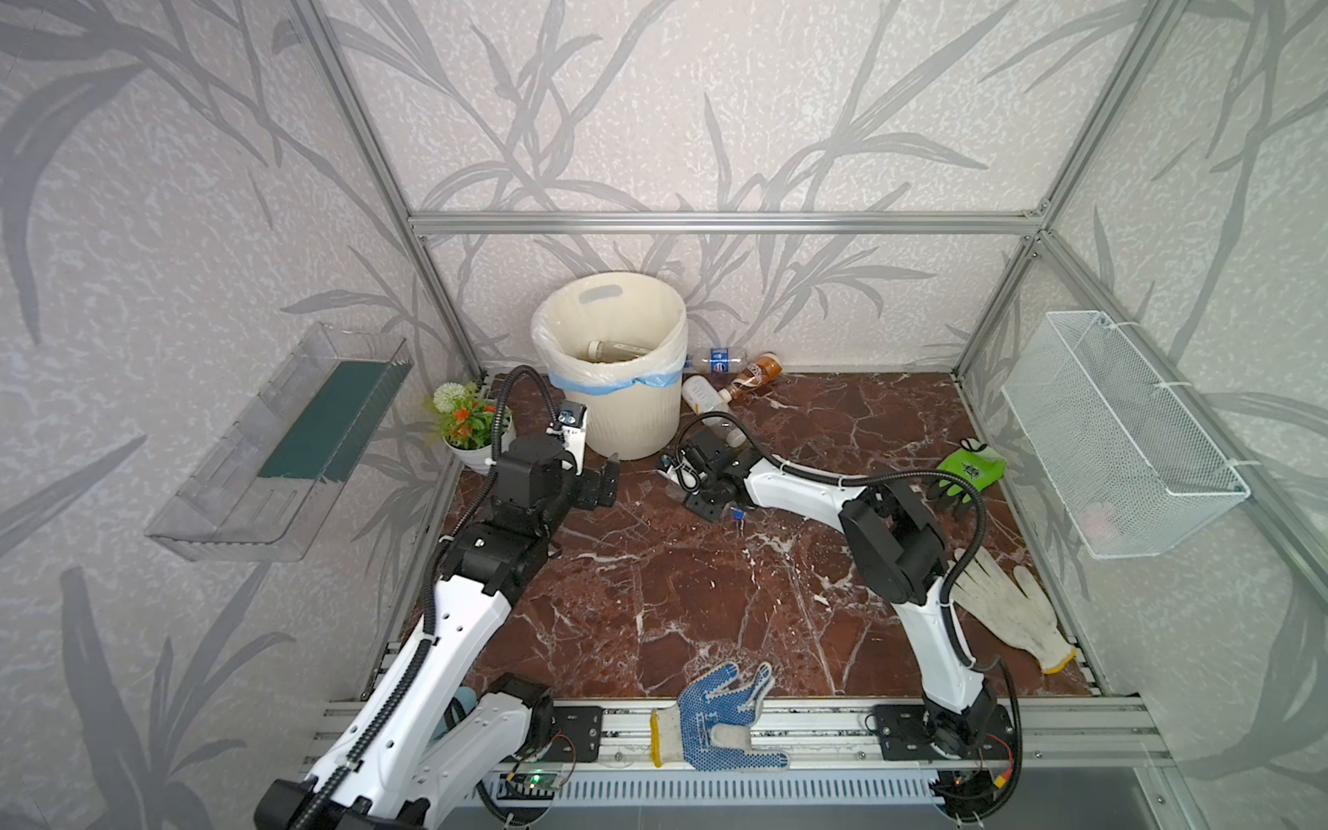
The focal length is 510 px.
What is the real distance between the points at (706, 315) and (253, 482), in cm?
84.5
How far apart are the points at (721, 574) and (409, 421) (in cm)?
68.0
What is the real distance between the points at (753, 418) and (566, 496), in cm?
61.1
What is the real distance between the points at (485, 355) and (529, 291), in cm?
23.5
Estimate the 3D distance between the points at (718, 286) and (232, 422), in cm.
83.7
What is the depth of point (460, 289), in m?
1.10
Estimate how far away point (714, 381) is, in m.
1.23
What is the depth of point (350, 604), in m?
0.83
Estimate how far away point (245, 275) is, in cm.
64.6
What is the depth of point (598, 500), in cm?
68.7
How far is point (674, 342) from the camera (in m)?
0.88
